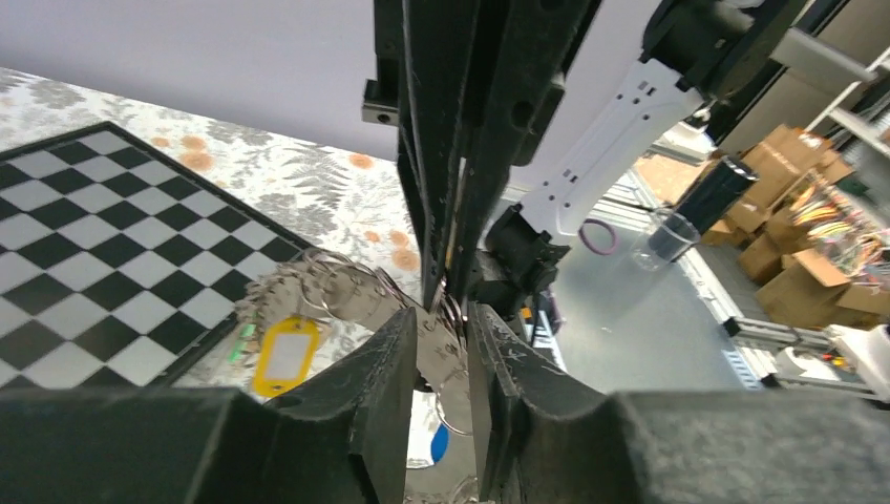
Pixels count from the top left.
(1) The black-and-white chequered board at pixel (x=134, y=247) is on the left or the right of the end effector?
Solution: left
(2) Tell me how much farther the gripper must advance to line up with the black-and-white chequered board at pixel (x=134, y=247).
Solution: 21.1 centimetres
